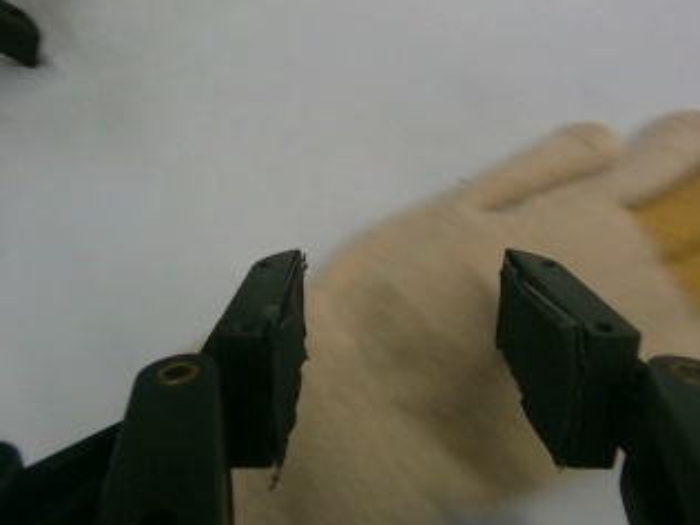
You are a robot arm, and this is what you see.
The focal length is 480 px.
Which would the camera see as farther away: the point at 178,204 or the point at 659,492? Tell me briefly. Answer: Probably the point at 178,204.
Let me know the depth of the point at 182,231. Tell me briefly. Answer: The depth is 170 millimetres.
Is the point at 479,346 nearer to the camera than the point at 29,52, or the other way round? Tell me briefly. Answer: Closer: the point at 479,346
What is the depth value of the point at 404,413? Tell me briefly. Answer: Estimated at 113 millimetres.
Could you estimate how far the point at 574,242 is from the camera? Tell me briefly. Answer: I'd estimate 125 millimetres.
dist the point at 29,52 to the point at 178,204? Tell me briefly. Answer: Estimated: 103 millimetres.
